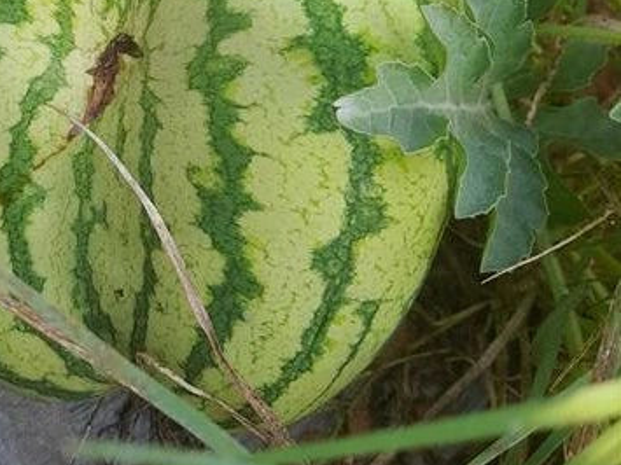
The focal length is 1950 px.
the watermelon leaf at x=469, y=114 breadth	6.0cm
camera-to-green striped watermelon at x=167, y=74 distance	64.8cm
